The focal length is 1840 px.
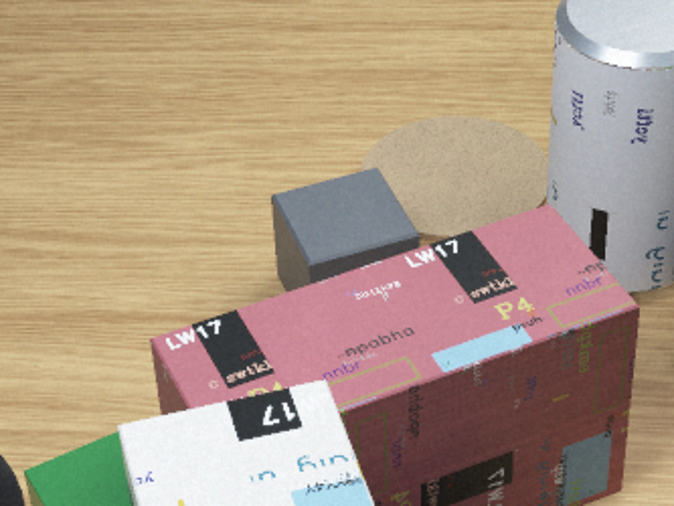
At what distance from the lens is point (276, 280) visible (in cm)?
79.3

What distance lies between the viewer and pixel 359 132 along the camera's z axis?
2.846 feet

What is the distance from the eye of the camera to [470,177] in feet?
2.734

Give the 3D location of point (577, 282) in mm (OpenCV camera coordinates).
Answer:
(83, 10, 644)

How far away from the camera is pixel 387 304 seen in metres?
0.639

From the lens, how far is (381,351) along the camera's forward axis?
0.622m

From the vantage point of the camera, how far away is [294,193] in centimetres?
76.3

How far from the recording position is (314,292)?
64.5 centimetres

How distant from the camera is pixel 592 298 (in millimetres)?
637

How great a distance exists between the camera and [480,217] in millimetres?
812
